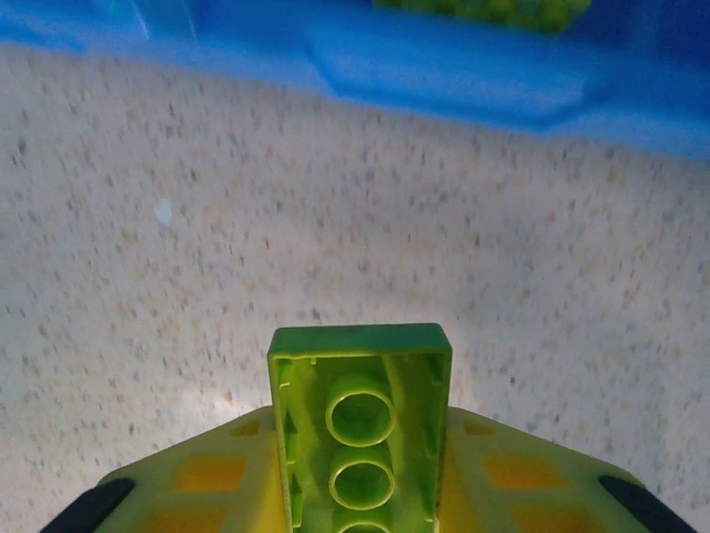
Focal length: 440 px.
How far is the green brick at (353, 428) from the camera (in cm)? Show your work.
Physical size ~ 3.0 cm
Edges: (276, 428), (444, 428)
Apparent size = 444 - 276 = 168 px
Distance from the camera = focal length * physical size / apparent size = 440 * 3.0 / 168 = 7.9 cm
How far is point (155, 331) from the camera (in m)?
0.179
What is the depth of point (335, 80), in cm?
12.2
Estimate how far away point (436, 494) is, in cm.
7.9
